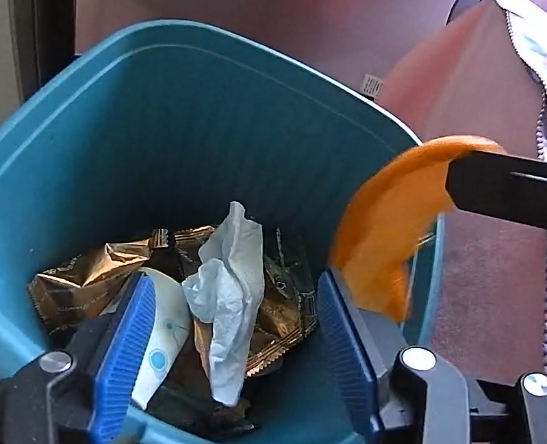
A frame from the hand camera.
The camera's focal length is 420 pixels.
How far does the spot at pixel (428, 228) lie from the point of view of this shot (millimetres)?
145
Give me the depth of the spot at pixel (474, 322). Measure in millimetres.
167
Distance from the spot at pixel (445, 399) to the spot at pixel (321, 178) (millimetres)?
193
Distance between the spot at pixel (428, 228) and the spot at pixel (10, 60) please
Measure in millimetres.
435
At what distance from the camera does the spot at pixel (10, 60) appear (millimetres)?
362
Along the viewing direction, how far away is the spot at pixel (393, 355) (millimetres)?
87
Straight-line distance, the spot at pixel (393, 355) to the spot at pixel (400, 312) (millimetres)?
80
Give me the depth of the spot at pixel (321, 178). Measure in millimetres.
254
